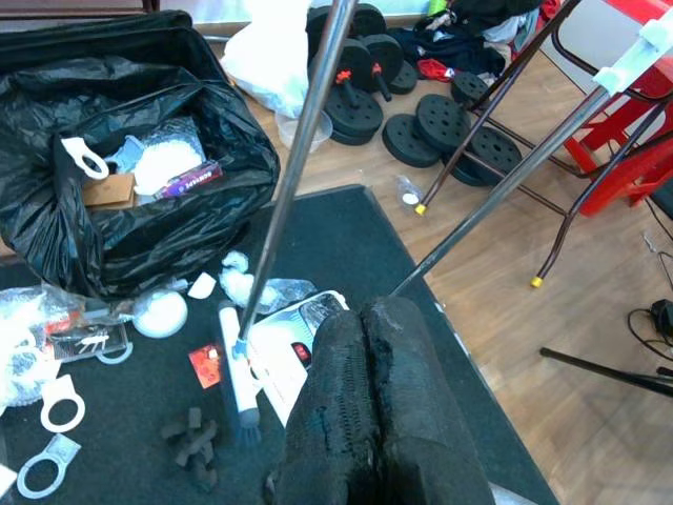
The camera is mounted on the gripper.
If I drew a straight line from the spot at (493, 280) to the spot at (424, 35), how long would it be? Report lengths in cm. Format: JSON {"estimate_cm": 95.2}
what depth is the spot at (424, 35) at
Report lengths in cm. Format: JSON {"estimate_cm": 153.7}
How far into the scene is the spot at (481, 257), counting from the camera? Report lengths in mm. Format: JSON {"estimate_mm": 1189}
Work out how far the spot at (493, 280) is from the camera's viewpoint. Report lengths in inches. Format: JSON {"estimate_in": 45.8}
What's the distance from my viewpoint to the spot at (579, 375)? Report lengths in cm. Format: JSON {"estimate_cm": 111.5}
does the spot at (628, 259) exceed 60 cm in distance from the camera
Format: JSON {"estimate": true}
